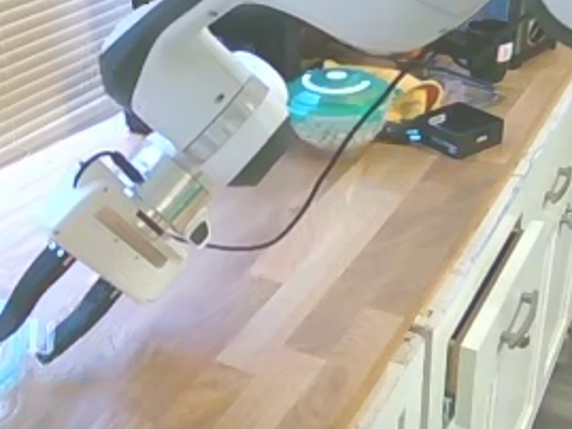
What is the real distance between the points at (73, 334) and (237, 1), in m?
0.39
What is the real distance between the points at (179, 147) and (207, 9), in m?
0.14
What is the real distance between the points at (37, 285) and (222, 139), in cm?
21.7
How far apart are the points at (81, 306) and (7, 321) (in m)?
0.09
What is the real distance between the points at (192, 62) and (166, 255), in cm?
24.5
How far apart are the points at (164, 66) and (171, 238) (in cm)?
21.1
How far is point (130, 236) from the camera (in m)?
0.80
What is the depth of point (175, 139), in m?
0.71
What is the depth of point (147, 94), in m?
0.69
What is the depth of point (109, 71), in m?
0.69
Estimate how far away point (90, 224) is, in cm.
74.4
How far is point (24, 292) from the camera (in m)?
0.75
